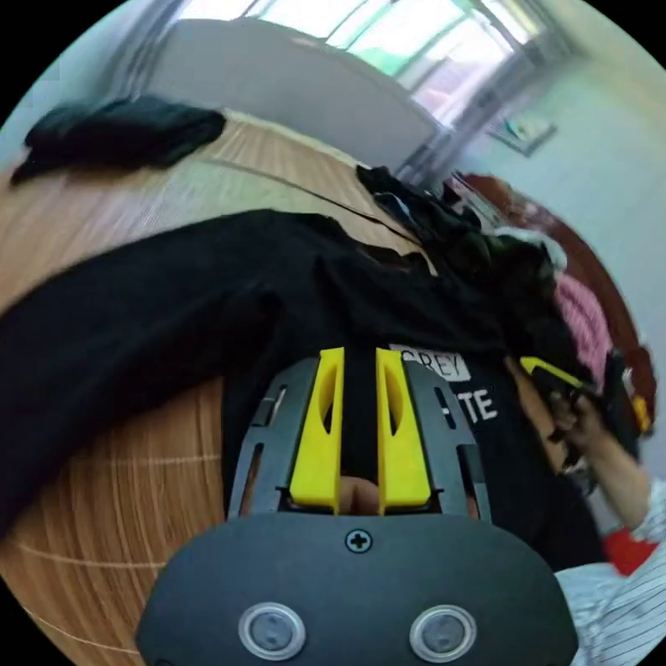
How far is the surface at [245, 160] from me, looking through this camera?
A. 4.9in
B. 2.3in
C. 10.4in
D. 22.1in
D
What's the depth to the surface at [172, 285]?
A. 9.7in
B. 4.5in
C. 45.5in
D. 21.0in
A
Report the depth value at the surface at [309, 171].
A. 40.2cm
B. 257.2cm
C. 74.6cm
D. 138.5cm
C
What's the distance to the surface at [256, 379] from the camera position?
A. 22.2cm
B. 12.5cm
A
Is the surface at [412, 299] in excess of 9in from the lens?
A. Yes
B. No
A
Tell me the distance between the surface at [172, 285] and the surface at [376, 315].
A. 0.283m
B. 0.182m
A
